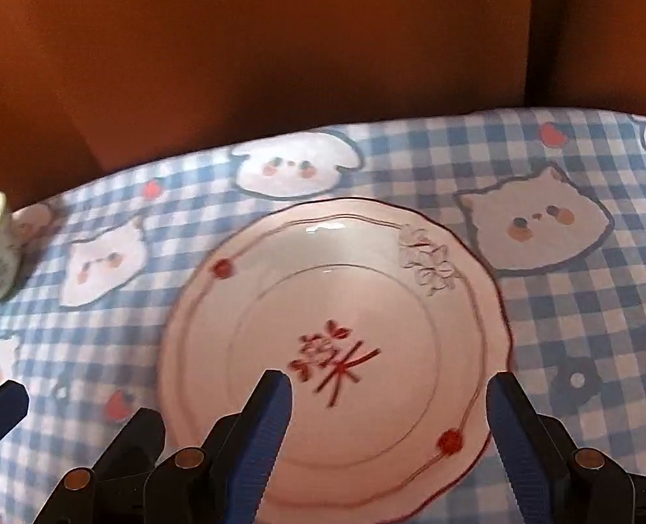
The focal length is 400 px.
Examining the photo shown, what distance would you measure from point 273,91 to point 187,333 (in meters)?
0.199

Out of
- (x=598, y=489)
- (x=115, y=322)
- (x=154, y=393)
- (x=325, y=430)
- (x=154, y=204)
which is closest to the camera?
(x=598, y=489)

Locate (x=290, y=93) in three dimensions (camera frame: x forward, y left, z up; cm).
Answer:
(30.2, 3.0, 13.4)

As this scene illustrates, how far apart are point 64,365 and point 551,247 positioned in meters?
0.356

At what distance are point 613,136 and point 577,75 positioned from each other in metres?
0.059

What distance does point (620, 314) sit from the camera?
0.607 ft

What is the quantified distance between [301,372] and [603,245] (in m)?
0.203

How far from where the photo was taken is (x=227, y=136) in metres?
0.340

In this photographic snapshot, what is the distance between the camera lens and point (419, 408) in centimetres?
18.1

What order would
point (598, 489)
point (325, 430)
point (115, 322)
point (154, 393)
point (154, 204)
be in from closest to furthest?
point (598, 489), point (325, 430), point (154, 393), point (115, 322), point (154, 204)

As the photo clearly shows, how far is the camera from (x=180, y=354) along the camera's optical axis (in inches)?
7.96

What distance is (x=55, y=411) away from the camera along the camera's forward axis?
234mm

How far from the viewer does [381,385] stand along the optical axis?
0.634ft

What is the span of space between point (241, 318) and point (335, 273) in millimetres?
60

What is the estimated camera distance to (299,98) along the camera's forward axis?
12.04 inches

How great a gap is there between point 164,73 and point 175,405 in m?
0.248

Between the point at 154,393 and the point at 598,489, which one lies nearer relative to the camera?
the point at 598,489

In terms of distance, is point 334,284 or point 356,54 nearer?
point 334,284

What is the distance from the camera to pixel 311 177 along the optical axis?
11.78 inches

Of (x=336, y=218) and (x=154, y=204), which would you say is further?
(x=154, y=204)

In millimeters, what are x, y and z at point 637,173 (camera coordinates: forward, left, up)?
(235, -239, 73)

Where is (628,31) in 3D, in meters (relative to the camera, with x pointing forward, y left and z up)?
(0.206, -0.226, 0.188)

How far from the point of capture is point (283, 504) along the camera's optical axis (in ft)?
0.494
